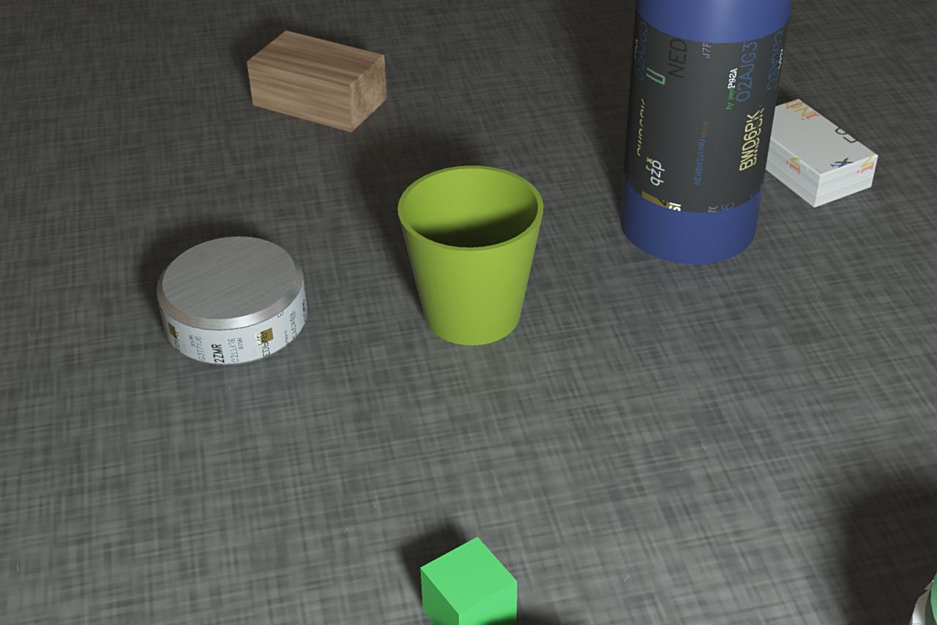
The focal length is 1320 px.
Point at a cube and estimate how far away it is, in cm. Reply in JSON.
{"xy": [468, 588], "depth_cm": 59.7}
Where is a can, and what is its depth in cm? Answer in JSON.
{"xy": [232, 300], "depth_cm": 75.1}
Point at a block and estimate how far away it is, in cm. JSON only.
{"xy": [318, 80], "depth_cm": 93.3}
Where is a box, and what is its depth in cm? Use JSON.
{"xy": [817, 156], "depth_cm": 86.9}
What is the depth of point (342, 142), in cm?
93.9
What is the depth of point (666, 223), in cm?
81.2
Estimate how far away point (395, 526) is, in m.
0.667
